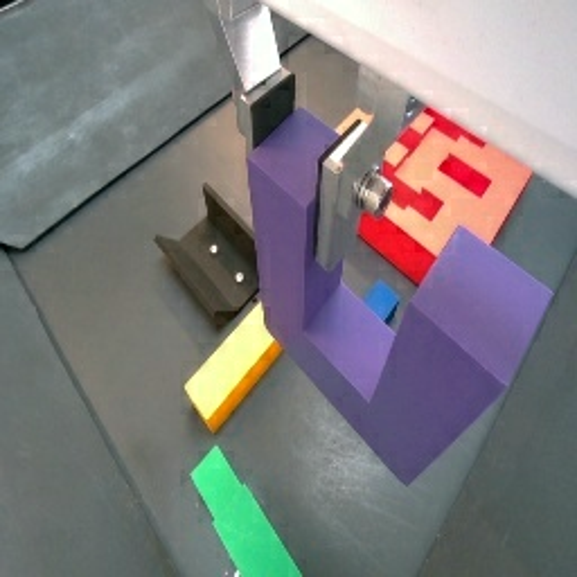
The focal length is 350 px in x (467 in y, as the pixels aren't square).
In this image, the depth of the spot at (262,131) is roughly 0.132 m.
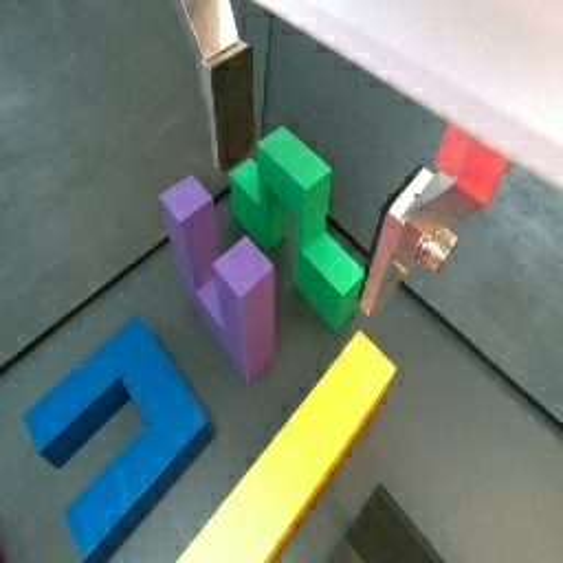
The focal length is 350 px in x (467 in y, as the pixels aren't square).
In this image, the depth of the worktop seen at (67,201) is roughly 0.319 m.
